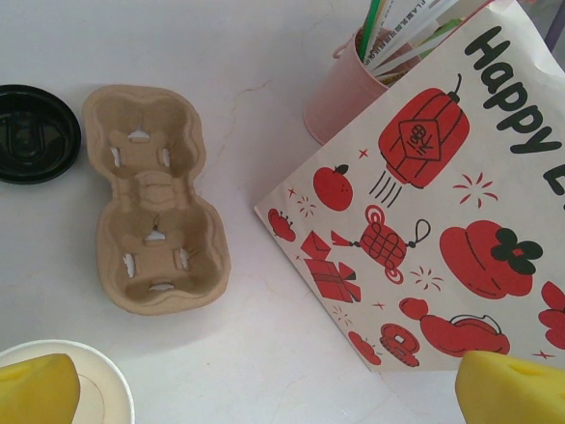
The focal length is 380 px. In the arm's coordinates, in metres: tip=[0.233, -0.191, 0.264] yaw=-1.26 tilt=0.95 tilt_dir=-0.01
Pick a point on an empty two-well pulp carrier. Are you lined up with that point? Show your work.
Empty two-well pulp carrier: at (158, 198)
Where the gripper would land if lowered straight down: (145, 396)
Gap right in the picture ≈ -0.012 m (measured in the arm's xy plane; from this camera angle, the point appears right of the landing spot)
Gap up in the picture ≈ 0.153 m
Picture right, in the arm's axes = (cos(yaw), sin(yaw)) = (cos(-1.26), sin(-1.26)) = (0.306, -0.952)
Picture up, in the arm's axes = (-sin(yaw), cos(yaw)) = (0.952, 0.306)
Move = gap right * picture right + gap up * picture up = -0.012 * (0.306, -0.952) + 0.153 * (0.952, 0.306) = (0.142, 0.058) m
Target = tip + move = (0.233, -0.191) + (0.142, 0.058) = (0.375, -0.133) m
Length of the move = sqrt(0.142^2 + 0.058^2) = 0.153 m
Lined up (within 0.02 m)? 0.153 >= 0.02, so no
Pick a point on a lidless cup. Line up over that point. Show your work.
Lidless cup: at (96, 416)
Where the gripper would land if lowered straight down: (145, 396)
Gap right in the picture ≈ -0.035 m
Gap up in the picture ≈ -0.015 m
Picture right, in the arm's axes = (cos(yaw), sin(yaw)) = (cos(-1.26), sin(-1.26)) = (0.306, -0.952)
Picture up, in the arm's axes = (-sin(yaw), cos(yaw)) = (0.952, 0.306)
Move = gap right * picture right + gap up * picture up = -0.035 * (0.306, -0.952) + (-0.015) * (0.952, 0.306) = (-0.025, 0.029) m
Target = tip + move = (0.233, -0.191) + (-0.025, 0.029) = (0.208, -0.162) m
Length of the move = sqrt((-0.025)^2 + 0.029^2) = 0.038 m
Already lined up (within 0.02 m)? 0.038 >= 0.02, so no
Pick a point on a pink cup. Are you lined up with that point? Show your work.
Pink cup: at (346, 97)
Where the gripper would land if lowered straight down: (145, 396)
Gap right in the picture ≈ 0.168 m
Gap up in the picture ≈ 0.293 m
Picture right, in the arm's axes = (cos(yaw), sin(yaw)) = (cos(-1.26), sin(-1.26)) = (0.306, -0.952)
Picture up, in the arm's axes = (-sin(yaw), cos(yaw)) = (0.952, 0.306)
Move = gap right * picture right + gap up * picture up = 0.168 * (0.306, -0.952) + 0.293 * (0.952, 0.306) = (0.330, -0.070) m
Target = tip + move = (0.233, -0.191) + (0.330, -0.070) = (0.563, -0.261) m
Length of the move = sqrt(0.330^2 + (-0.070)^2) = 0.337 m
Lined up (within 0.02 m)? 0.337 >= 0.02, so no
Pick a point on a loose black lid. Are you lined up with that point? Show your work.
Loose black lid: at (18, 131)
Where the gripper would land if lowered straight down: (145, 396)
Gap right in the picture ≈ -0.135 m
Gap up in the picture ≈ 0.214 m
Picture right, in the arm's axes = (cos(yaw), sin(yaw)) = (cos(-1.26), sin(-1.26)) = (0.306, -0.952)
Picture up, in the arm's axes = (-sin(yaw), cos(yaw)) = (0.952, 0.306)
Move = gap right * picture right + gap up * picture up = -0.135 * (0.306, -0.952) + 0.214 * (0.952, 0.306) = (0.162, 0.194) m
Target = tip + move = (0.233, -0.191) + (0.162, 0.194) = (0.395, 0.003) m
Length of the move = sqrt(0.162^2 + 0.194^2) = 0.253 m
Lined up (within 0.02 m)? 0.253 >= 0.02, so no
